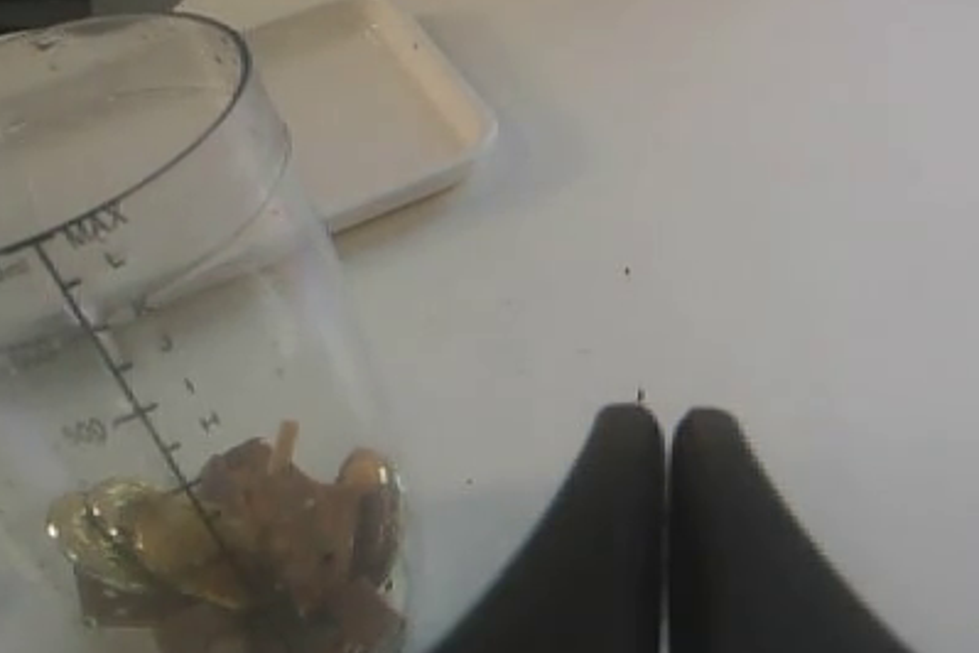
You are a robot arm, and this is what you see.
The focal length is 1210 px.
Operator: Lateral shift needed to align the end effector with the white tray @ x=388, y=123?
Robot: left: 10.7 centimeters
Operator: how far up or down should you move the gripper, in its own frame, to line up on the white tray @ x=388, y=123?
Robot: down: 7.3 centimeters
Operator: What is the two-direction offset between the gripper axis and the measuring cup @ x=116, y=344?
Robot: left: 9.1 centimeters / down: 2.1 centimeters
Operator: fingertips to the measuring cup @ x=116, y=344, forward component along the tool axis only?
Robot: 8.6 centimeters
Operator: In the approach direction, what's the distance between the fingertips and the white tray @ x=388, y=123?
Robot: 39.2 centimeters
